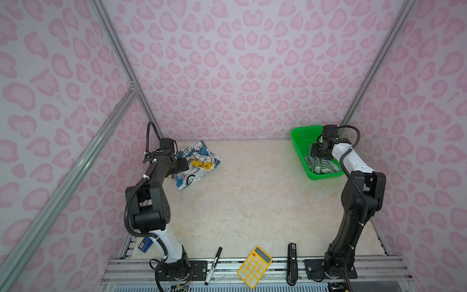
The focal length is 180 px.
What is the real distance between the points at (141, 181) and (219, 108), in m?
0.676
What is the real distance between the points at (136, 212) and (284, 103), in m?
0.911
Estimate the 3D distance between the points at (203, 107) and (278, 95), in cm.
43.8
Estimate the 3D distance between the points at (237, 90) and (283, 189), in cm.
59.9
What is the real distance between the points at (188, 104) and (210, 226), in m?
0.682
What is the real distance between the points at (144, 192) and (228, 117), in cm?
73.0
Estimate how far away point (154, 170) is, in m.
0.581
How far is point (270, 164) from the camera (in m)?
1.113
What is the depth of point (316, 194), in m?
0.983
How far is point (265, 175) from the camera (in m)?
1.056
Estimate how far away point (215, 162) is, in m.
1.054
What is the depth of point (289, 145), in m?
1.199
